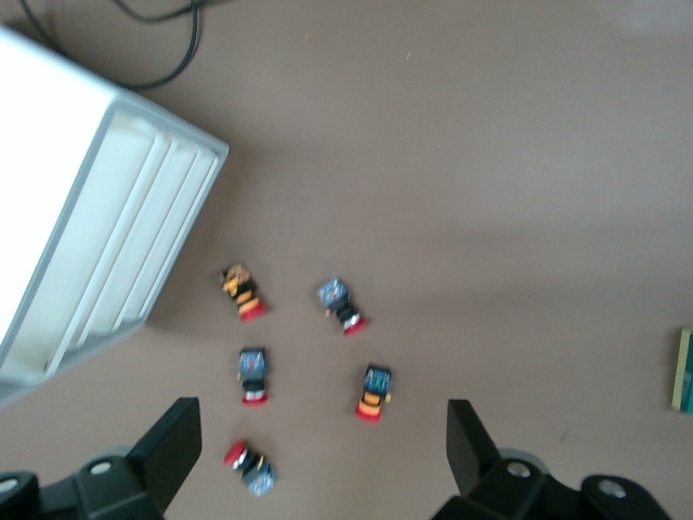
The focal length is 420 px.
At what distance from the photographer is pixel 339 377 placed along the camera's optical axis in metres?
0.62

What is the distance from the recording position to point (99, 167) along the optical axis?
0.33m

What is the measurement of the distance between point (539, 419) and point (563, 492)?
60.2 centimetres

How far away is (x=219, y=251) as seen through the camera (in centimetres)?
59.2

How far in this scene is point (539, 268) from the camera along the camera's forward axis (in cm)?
60.0

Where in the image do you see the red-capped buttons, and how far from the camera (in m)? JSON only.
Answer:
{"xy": [374, 391], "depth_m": 0.588}

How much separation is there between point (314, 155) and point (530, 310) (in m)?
0.38

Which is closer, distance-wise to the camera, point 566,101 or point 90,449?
point 566,101

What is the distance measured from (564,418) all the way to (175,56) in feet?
2.50

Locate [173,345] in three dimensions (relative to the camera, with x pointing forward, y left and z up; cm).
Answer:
(61.0, 25.7, -11.7)

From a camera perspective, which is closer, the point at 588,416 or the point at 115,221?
the point at 115,221

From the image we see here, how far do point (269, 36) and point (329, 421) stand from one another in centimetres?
55.0

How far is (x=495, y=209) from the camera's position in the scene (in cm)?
58.9

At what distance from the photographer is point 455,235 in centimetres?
59.3

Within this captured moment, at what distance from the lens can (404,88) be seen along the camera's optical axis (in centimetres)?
56.7

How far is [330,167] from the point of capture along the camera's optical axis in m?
0.58

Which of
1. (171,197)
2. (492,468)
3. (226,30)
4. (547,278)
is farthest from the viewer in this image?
(547,278)

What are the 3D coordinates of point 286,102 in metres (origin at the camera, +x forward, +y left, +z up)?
(0.567, 0.086, 0.220)
